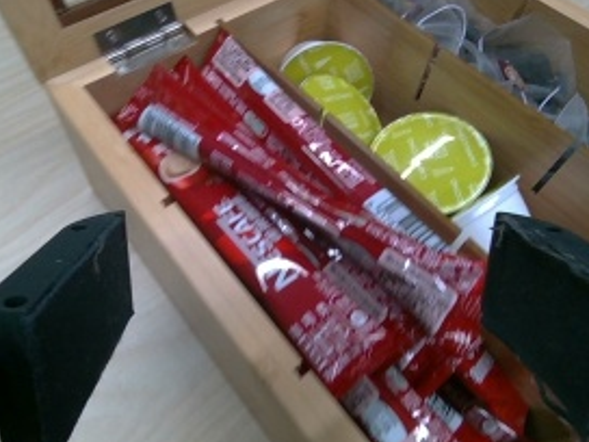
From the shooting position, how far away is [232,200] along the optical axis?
0.163 metres

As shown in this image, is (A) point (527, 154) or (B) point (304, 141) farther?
(A) point (527, 154)

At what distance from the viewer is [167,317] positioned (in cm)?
21.0

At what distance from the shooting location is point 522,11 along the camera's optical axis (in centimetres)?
24.1

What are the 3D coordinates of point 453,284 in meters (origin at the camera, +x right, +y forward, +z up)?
(0.045, 0.135, -0.018)

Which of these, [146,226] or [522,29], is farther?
[522,29]

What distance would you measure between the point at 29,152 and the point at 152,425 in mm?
164

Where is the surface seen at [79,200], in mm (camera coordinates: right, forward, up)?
(-112, 238, 11)

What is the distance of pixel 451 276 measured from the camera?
5.34 inches

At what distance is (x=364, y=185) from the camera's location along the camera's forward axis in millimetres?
165

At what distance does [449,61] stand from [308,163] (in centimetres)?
8.6

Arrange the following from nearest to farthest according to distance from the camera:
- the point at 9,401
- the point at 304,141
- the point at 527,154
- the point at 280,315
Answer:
the point at 9,401
the point at 280,315
the point at 304,141
the point at 527,154

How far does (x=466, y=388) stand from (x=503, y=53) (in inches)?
6.45

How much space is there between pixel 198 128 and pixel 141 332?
0.321 feet

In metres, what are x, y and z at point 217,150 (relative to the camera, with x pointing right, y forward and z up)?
(-0.027, 0.161, 0.024)

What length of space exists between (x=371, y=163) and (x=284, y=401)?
0.295 feet

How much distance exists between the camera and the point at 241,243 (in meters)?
0.153

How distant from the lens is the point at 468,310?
0.135 m

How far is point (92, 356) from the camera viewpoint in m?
0.081

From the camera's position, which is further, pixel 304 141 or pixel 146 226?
pixel 304 141

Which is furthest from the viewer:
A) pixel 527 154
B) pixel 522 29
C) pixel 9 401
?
pixel 522 29

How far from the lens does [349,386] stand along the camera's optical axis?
0.134 metres

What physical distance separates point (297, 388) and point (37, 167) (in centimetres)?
19.9
